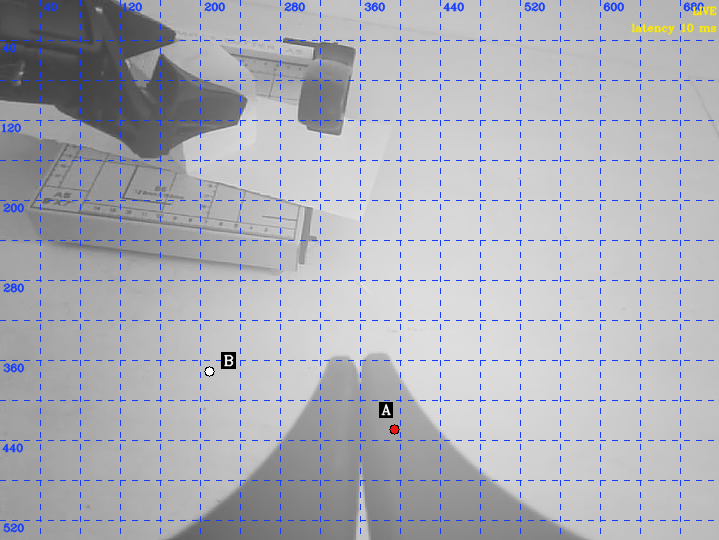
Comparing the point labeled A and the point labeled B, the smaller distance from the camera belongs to the point labeled A.
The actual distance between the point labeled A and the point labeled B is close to 285 mm.
